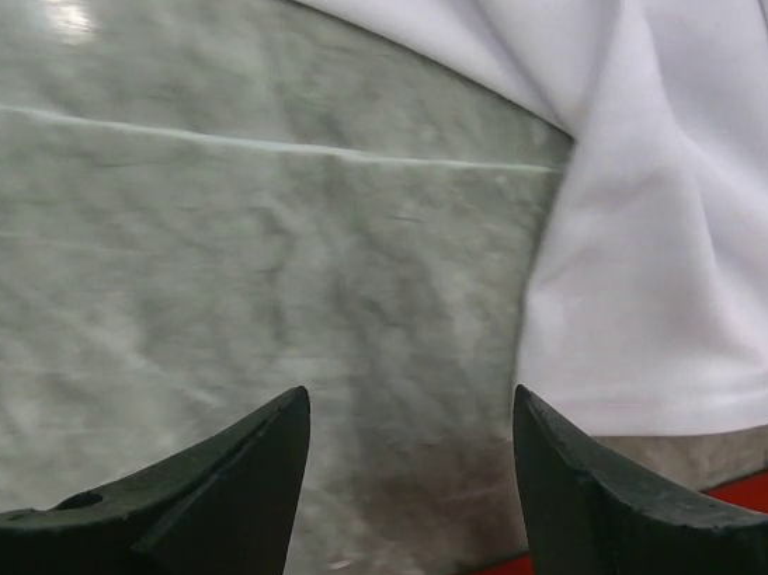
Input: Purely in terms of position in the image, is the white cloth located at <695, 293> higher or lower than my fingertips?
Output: higher
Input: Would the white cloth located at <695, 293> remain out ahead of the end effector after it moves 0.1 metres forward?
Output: no
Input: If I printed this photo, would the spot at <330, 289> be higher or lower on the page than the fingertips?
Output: higher
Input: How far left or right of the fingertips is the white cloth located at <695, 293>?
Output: right 3.9 inches
